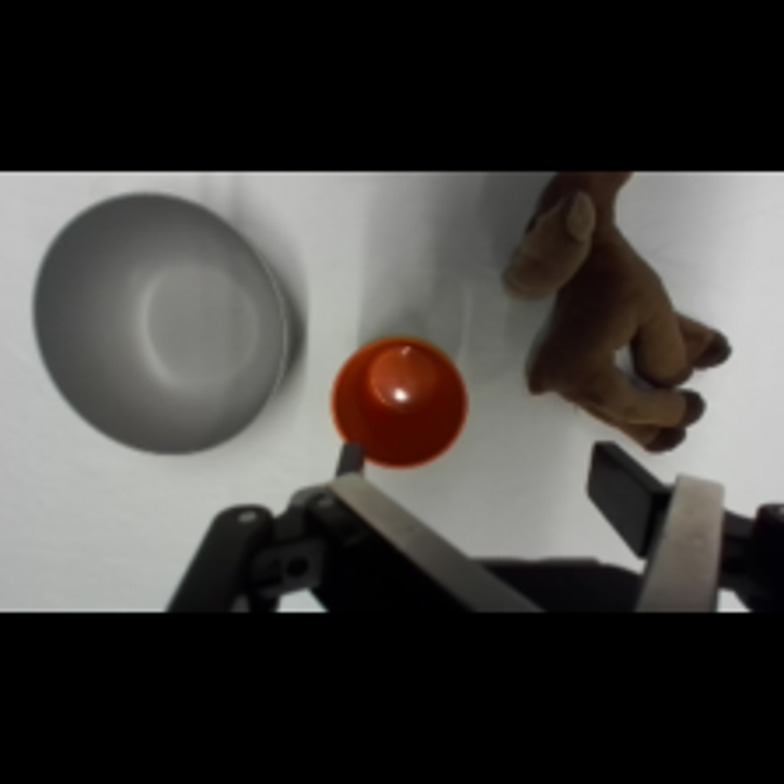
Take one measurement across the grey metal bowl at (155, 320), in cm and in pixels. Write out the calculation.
Real span ≈ 17.2 cm
Opposite edges: (76, 408), (244, 240)
Apparent span = sqrt((244 - 76)^2 + (408 - 240)^2) = 238 px
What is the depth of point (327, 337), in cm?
34.2
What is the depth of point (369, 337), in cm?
34.1
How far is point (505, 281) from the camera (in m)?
0.31
